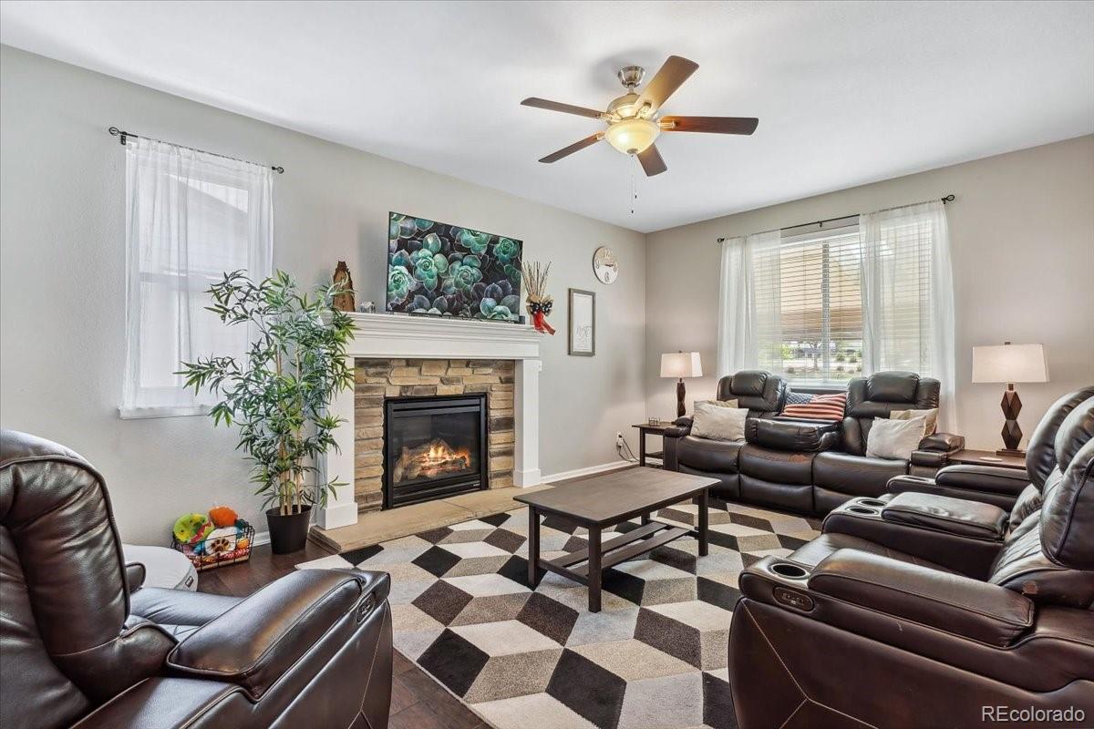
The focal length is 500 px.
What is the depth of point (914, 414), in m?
3.620
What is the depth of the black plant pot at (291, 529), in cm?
298.8
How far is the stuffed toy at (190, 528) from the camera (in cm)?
279.7
